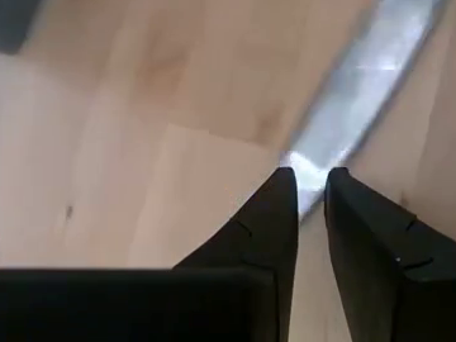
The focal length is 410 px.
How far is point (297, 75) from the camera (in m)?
0.143
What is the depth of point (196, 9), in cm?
17.1
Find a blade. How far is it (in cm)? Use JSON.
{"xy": [373, 77], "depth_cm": 13.0}
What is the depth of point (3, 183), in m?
0.201
